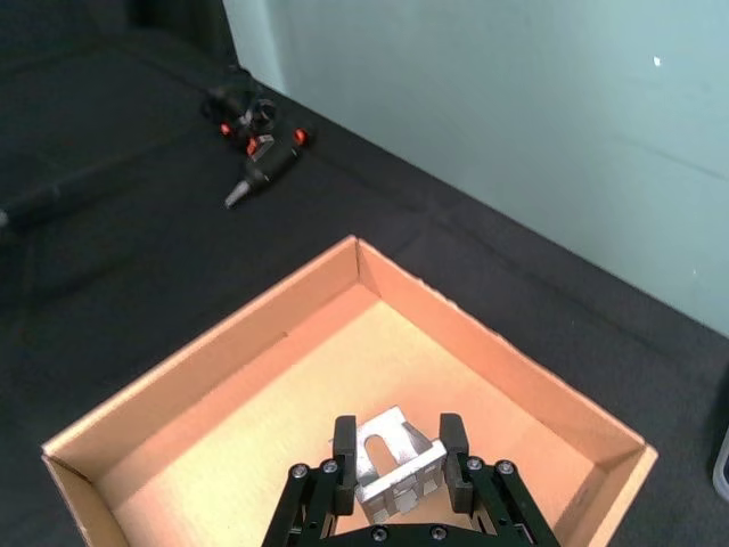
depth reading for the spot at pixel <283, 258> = 33.9 centimetres
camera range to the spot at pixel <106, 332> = 29.6 centimetres
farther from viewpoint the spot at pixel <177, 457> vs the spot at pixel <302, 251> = the spot at pixel <302, 251>
